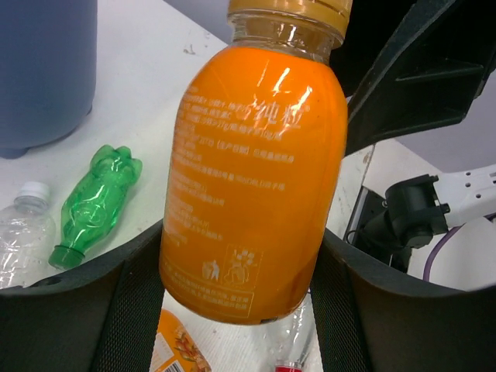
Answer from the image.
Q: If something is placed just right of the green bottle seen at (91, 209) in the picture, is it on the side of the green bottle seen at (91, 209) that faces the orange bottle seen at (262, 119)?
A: yes
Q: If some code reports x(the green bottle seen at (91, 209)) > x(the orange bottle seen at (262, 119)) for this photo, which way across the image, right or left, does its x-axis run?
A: left
